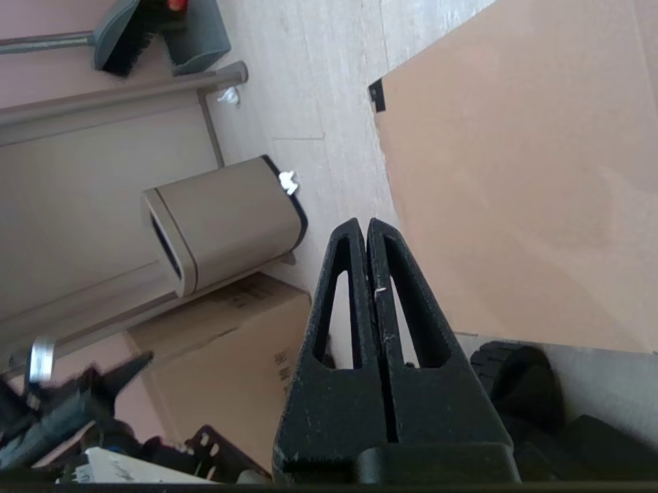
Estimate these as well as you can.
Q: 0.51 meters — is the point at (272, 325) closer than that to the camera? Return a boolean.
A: False
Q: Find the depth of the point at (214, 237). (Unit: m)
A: 0.940 meters
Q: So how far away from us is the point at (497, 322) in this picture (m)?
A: 0.467 meters
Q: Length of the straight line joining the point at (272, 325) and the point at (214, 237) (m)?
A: 0.307 meters
